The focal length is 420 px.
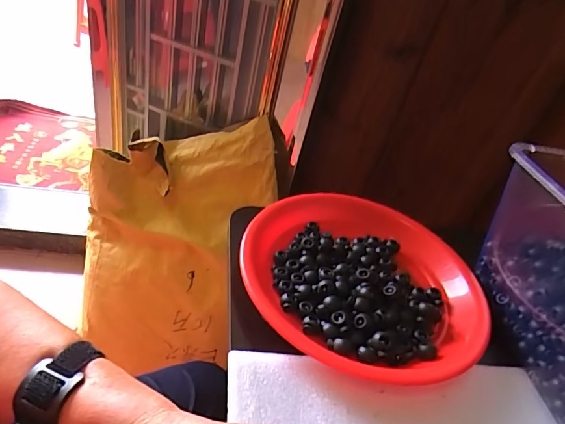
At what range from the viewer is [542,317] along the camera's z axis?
36.6 centimetres

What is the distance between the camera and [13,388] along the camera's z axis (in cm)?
26.0

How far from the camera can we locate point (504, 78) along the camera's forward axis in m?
0.811

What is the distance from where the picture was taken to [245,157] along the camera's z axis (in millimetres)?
814

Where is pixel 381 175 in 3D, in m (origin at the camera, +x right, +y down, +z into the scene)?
(0.225, -0.085, 0.985)

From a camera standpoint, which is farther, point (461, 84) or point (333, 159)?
point (333, 159)

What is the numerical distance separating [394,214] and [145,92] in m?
0.650

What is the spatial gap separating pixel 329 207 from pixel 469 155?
55.5 cm

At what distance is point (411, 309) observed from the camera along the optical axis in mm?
389

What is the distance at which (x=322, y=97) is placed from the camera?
2.974 feet

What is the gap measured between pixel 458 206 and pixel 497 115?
214 mm

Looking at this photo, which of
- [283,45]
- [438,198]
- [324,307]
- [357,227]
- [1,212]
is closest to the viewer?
[324,307]

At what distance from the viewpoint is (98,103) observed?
3.150ft

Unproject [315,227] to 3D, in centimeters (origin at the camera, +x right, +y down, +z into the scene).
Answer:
(3.4, 1.6, 45.7)

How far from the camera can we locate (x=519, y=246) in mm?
441

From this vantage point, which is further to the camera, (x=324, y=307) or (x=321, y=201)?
(x=321, y=201)

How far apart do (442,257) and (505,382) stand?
0.130m

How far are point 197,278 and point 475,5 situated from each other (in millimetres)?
709

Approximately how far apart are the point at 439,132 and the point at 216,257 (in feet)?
1.722

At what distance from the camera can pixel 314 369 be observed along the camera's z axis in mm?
331

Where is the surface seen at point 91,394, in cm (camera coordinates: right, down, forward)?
(-12.0, 11.4, 25.4)

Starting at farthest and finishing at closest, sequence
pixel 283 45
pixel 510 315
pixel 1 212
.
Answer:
pixel 1 212
pixel 283 45
pixel 510 315

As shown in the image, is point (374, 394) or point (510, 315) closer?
point (374, 394)
